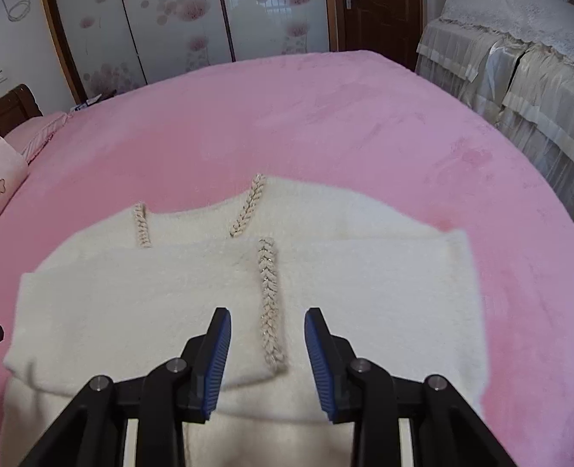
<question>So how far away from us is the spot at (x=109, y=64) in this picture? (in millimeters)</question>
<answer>1383 mm.</answer>
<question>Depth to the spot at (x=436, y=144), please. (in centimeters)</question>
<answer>40.2 cm.</answer>
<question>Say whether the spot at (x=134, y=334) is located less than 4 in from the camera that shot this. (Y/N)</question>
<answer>N.</answer>
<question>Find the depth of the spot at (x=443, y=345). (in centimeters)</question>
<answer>18.0 cm.</answer>
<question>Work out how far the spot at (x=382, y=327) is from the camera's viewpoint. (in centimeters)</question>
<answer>20.1 cm.</answer>
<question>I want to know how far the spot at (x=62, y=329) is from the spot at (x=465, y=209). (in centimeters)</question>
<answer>52.3 cm.</answer>
